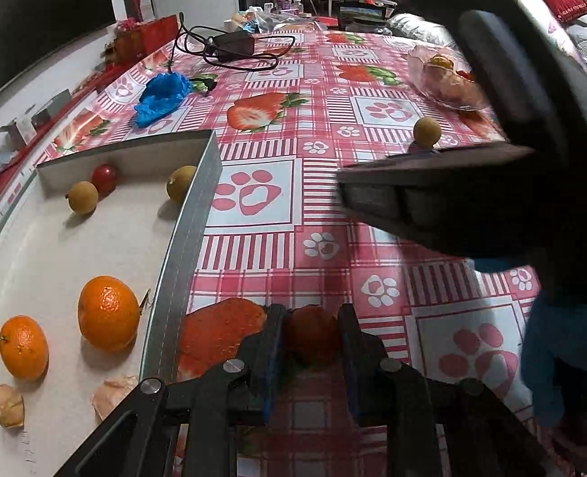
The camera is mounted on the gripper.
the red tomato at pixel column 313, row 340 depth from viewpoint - 10.6 centimeters.
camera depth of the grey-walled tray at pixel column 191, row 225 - 14.0 centimeters.
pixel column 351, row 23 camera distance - 69.8 centimeters.
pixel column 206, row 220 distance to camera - 17.0 centimeters.
